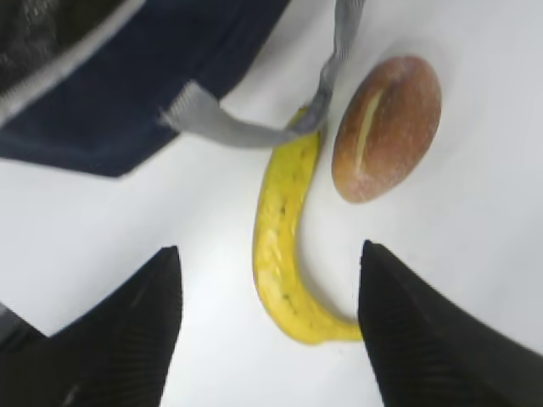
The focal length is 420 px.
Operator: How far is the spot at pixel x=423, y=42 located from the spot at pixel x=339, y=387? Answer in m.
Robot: 0.286 meters
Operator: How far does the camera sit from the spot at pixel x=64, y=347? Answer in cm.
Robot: 7.2 centimeters
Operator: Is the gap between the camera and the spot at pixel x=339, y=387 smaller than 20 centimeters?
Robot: Nope
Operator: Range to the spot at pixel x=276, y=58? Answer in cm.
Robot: 33.1 centimeters
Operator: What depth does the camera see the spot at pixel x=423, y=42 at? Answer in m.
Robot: 0.328 meters
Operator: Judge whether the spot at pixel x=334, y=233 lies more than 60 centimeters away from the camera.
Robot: Nope
